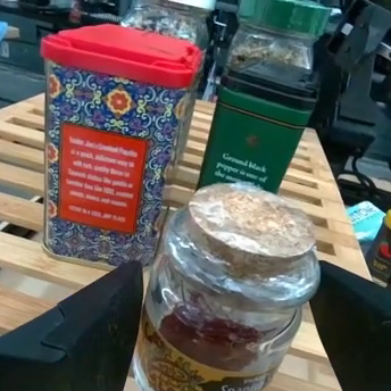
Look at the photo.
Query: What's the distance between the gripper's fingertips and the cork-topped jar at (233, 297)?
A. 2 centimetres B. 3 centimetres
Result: B
